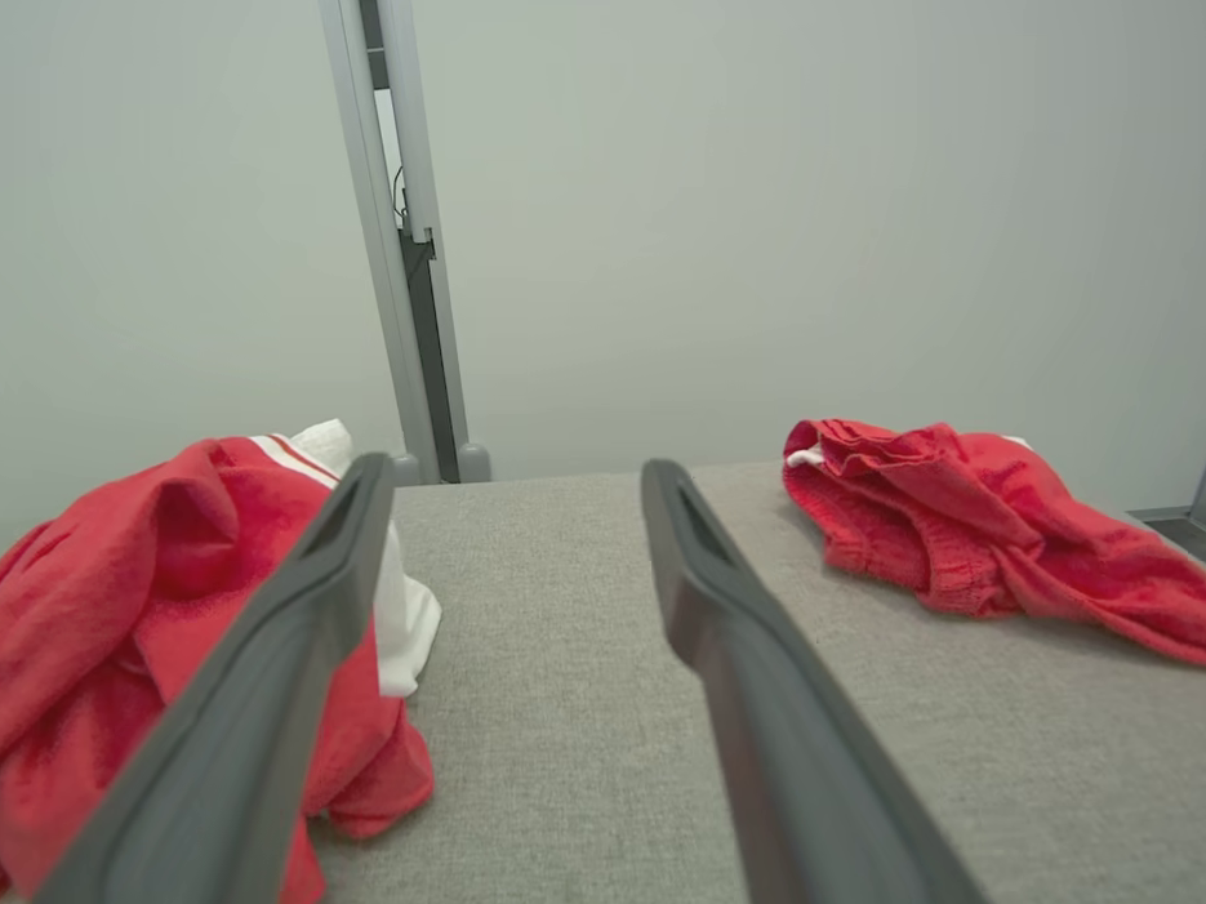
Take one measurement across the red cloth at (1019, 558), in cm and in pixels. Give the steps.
Physical size ~ 6.9 cm
Opposite edges: (1008, 615), (1041, 459)
Apparent size = sqrt((1041 - 1008)**2 + (615 - 459)**2) = 159 px
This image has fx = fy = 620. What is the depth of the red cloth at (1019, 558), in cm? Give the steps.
Depth = focal length * physical size / apparent size = 620 * 6.9 / 159 = 26.9 cm
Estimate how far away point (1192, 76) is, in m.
0.58
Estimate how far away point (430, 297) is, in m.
0.71
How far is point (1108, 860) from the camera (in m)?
0.17
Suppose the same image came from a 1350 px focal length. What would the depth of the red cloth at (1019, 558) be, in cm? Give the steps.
Depth = focal length * physical size / apparent size = 1350 * 6.9 / 159 = 58.6 cm
